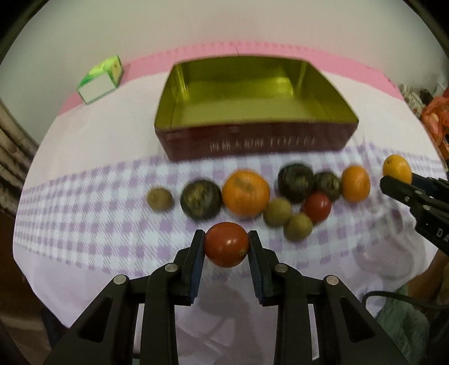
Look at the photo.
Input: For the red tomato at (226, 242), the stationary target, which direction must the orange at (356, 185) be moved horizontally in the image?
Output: left
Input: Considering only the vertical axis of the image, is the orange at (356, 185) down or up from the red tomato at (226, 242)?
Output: up
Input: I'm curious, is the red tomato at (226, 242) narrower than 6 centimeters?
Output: yes
